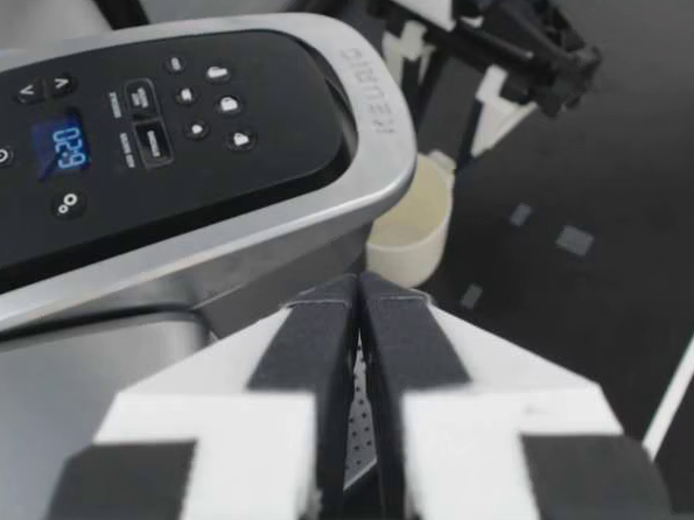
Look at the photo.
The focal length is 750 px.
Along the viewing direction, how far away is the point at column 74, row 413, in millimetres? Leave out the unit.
236
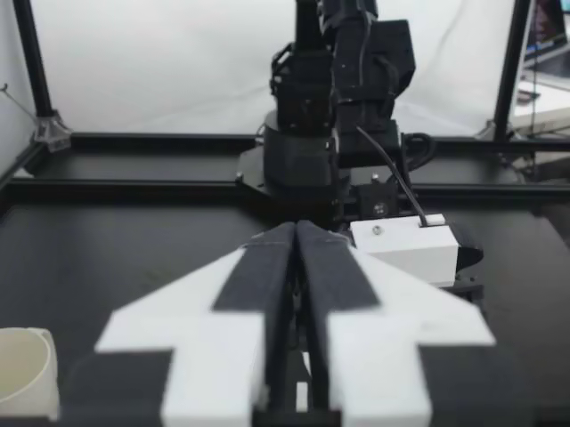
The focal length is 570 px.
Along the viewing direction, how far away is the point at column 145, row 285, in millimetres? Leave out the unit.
607
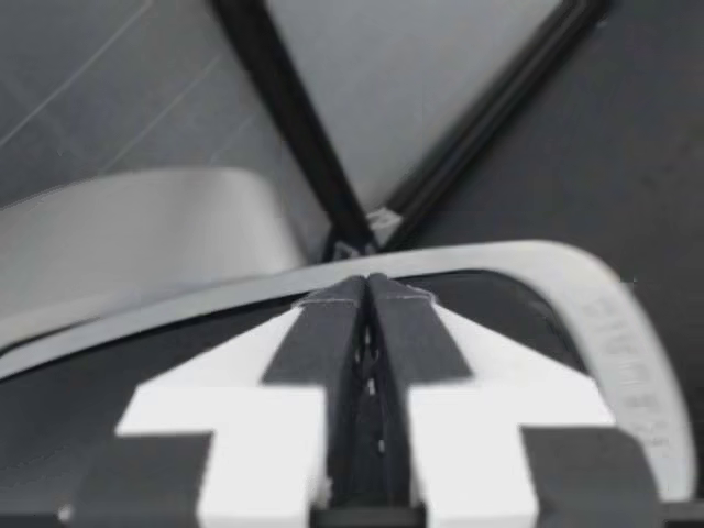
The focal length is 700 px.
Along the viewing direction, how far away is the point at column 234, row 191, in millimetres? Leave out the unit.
263
